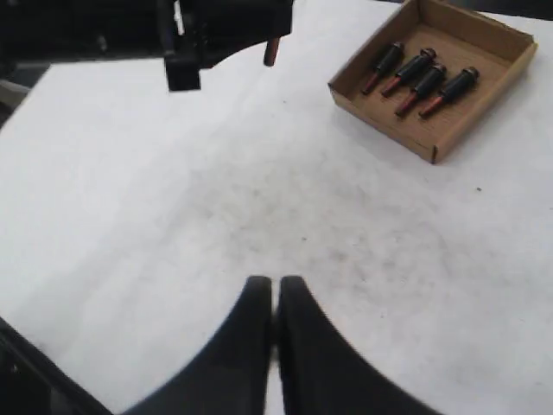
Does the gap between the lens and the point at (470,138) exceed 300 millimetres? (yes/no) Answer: Yes.
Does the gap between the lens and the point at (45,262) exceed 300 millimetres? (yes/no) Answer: Yes.
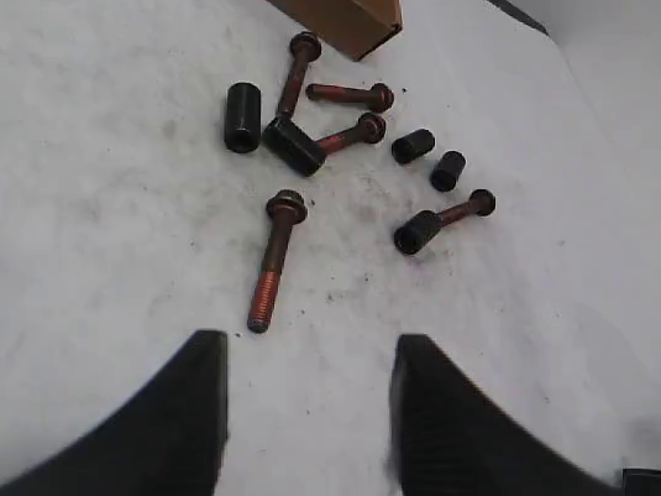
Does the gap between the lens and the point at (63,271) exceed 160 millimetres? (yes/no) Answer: Yes.
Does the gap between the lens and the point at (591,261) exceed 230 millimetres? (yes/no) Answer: Yes.
